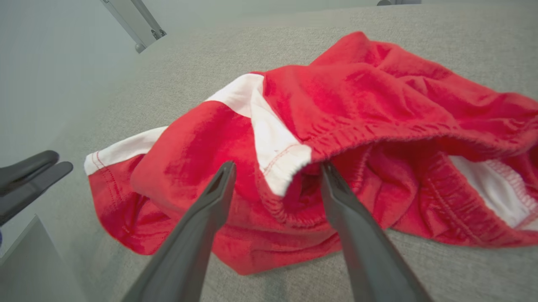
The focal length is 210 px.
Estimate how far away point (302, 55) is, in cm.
24.6
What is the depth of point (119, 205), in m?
0.164
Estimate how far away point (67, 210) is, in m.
0.247
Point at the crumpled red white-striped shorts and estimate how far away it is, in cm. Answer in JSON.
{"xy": [202, 151], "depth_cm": 13.8}
